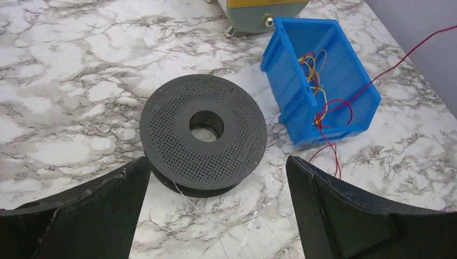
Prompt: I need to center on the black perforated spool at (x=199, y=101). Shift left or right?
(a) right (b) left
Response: b

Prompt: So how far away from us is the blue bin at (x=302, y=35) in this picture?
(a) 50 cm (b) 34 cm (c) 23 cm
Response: a

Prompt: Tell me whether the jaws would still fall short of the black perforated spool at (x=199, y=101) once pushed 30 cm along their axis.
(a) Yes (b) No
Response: b

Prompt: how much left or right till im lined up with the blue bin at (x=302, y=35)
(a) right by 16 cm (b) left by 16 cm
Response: a

